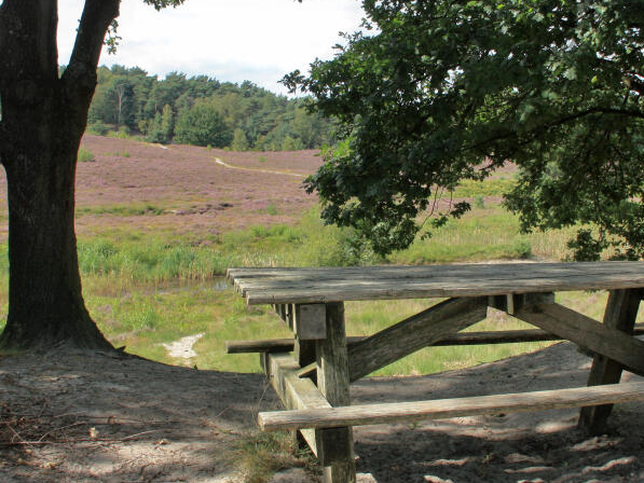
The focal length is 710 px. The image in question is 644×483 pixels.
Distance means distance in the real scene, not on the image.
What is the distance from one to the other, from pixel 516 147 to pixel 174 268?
18.4m

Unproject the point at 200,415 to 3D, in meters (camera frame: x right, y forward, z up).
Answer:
(-0.94, 5.47, -1.34)

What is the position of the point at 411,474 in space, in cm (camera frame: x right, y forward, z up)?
(60, 478, -156)

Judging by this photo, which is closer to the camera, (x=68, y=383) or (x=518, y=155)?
(x=68, y=383)

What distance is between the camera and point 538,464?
4970 millimetres

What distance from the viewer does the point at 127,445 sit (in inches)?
180

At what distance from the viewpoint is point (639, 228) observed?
11.3 meters

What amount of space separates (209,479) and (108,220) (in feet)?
105

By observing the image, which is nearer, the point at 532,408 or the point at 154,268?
the point at 532,408

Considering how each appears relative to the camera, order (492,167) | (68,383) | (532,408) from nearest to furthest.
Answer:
(532,408) < (68,383) < (492,167)

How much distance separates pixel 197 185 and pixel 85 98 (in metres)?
39.6

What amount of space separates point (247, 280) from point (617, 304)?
8.86 ft

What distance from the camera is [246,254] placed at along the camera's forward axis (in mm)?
28215

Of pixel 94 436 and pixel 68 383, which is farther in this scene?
pixel 68 383

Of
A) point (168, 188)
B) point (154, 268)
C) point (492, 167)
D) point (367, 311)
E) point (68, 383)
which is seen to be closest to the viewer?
point (68, 383)

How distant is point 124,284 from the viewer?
23629 mm

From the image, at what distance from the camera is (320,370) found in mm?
4099

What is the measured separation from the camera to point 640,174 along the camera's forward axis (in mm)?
11308

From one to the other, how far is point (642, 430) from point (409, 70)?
4.70 metres

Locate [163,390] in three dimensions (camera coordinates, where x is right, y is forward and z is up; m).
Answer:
(-1.38, 6.20, -1.30)

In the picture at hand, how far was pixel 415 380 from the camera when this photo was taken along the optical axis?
25.4ft

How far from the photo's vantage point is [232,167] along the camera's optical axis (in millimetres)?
58175

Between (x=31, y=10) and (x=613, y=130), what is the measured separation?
26.2ft
